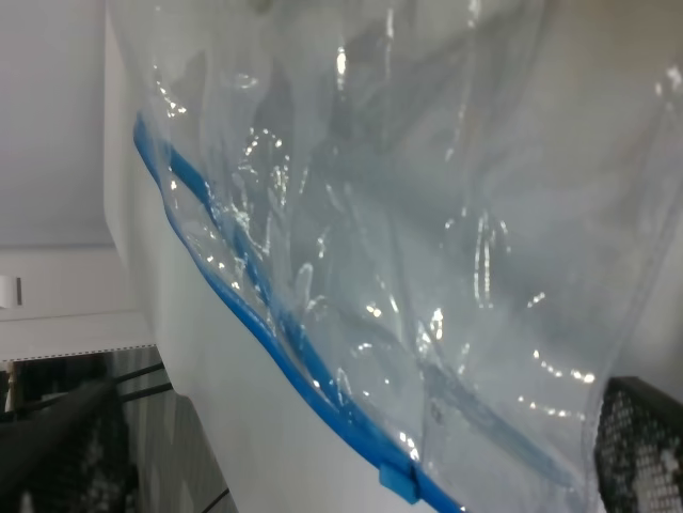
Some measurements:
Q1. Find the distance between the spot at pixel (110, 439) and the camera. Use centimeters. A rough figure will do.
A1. 11

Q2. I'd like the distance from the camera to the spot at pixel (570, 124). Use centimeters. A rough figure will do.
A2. 16

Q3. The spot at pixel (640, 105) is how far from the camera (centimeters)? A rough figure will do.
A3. 14

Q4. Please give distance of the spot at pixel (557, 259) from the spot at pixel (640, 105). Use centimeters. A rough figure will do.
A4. 4

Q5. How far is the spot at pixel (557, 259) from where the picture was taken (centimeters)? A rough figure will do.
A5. 17

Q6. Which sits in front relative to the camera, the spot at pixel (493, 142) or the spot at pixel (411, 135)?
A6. spot at pixel (493, 142)

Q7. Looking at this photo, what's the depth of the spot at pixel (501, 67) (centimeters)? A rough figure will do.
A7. 18

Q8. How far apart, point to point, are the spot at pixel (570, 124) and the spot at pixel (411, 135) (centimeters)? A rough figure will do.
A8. 7

